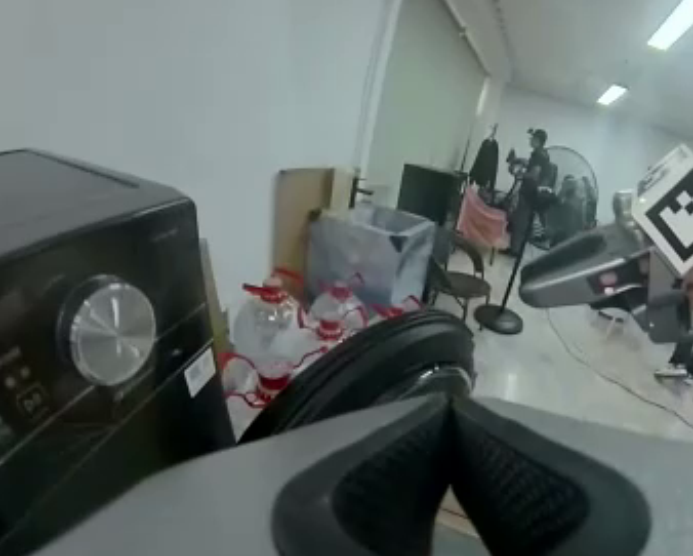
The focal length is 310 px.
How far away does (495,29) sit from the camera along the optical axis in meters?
2.807

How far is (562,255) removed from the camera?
24.6 cm

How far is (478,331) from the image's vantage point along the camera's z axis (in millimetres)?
2203

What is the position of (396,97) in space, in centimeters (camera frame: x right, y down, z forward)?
(33.5, -145.4, 222.5)

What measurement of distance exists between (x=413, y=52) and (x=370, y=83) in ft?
3.270

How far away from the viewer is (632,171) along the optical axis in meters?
3.254

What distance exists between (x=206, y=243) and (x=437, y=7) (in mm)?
2790

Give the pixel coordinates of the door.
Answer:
[370, 358]

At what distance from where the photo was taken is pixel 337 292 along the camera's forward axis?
130.8cm

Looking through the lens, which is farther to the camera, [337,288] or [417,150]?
[417,150]

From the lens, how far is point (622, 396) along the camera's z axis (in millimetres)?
1459

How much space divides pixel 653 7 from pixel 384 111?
2564 millimetres

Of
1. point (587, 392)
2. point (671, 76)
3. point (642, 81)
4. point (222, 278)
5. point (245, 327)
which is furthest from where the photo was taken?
point (642, 81)

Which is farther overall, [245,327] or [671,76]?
[671,76]

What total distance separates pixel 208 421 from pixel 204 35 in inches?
41.49

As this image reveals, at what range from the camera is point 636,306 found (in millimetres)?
181

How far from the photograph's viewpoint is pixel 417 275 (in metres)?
1.723

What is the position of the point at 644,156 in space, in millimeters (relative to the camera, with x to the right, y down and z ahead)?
(4582, -1896, 3089)
